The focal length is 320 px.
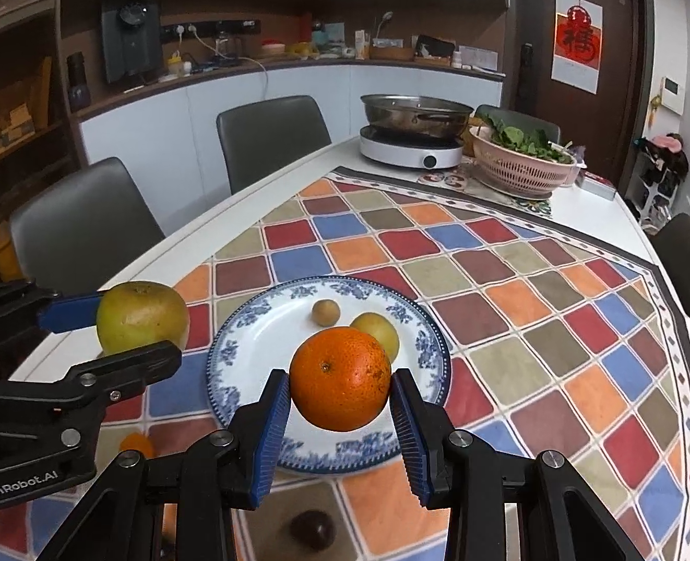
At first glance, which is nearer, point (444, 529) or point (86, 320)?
point (86, 320)

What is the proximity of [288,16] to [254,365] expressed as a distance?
2.161m

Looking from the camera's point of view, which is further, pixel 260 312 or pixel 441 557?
pixel 260 312

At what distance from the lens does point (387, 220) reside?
494mm

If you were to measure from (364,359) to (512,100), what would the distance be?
215.3cm

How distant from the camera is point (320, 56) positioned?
5.287ft

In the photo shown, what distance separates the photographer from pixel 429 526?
17.0 centimetres

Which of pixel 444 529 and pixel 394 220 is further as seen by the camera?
pixel 394 220

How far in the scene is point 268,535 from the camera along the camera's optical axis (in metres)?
0.165

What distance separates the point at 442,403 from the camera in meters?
0.235

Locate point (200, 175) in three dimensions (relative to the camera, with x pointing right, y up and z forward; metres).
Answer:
(-0.509, 0.376, 1.015)

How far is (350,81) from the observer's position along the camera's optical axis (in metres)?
1.639

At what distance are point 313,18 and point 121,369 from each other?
2.471 metres

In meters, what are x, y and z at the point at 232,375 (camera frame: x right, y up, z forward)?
(-0.100, -0.083, 0.263)

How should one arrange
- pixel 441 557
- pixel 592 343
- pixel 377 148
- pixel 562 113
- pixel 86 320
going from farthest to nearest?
pixel 562 113
pixel 377 148
pixel 592 343
pixel 441 557
pixel 86 320

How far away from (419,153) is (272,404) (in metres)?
0.631

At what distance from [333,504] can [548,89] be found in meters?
2.331

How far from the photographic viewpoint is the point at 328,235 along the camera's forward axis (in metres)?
0.459

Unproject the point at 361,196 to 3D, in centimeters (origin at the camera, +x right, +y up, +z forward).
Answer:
(3.0, 15.0, 56.2)

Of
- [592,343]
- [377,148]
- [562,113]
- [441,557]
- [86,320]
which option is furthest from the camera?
[562,113]

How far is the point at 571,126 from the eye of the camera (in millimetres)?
1548

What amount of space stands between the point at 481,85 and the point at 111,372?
1879 millimetres

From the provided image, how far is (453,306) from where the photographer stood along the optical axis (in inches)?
13.50
